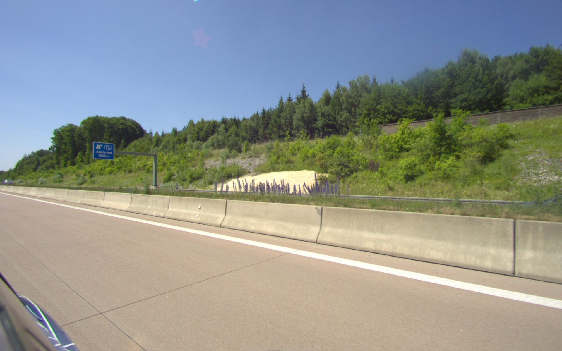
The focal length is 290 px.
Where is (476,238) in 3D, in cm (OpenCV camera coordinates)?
(324, 101, 472)

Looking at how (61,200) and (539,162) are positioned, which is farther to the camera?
(539,162)

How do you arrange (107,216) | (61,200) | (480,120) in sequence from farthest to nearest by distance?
(480,120), (61,200), (107,216)

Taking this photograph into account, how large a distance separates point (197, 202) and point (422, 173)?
2550 centimetres

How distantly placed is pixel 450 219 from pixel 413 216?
0.62 meters

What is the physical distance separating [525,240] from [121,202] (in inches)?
595

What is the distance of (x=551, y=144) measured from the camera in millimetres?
27682

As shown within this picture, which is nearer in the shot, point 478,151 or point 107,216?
point 107,216

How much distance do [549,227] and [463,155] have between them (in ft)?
103

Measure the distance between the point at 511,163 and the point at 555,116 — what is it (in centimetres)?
1473

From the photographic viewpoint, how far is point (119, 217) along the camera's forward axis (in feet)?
37.7

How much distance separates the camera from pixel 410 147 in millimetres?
34295

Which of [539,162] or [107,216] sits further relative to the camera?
[539,162]

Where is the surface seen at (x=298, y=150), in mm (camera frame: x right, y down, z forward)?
(3708, -3928, 49085)

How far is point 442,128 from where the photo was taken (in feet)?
102

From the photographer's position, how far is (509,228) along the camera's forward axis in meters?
4.51

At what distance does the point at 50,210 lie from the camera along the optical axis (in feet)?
48.3

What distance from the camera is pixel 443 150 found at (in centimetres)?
3010

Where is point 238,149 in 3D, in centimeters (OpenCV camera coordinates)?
(-862, -546, 6696)

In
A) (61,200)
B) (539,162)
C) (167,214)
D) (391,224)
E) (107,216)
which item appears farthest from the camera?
(539,162)

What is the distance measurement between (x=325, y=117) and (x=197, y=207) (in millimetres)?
62500

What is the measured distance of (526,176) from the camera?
80.3 ft

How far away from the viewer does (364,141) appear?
40737 mm
